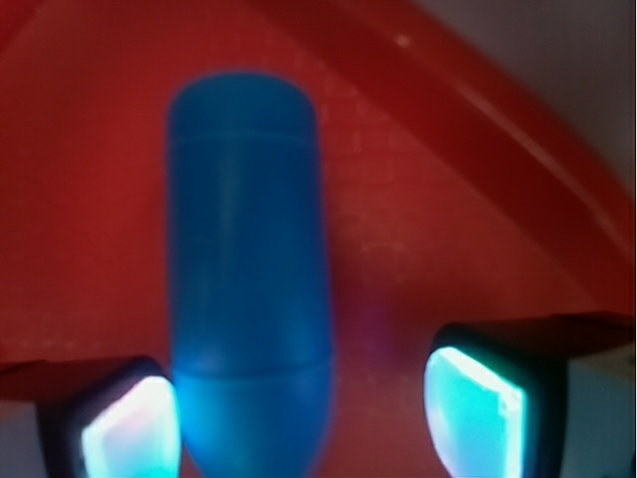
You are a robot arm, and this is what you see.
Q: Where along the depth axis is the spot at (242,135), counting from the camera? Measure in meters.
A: 0.075
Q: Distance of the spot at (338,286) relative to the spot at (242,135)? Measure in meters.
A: 0.049
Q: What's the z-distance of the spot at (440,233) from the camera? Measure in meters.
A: 0.094
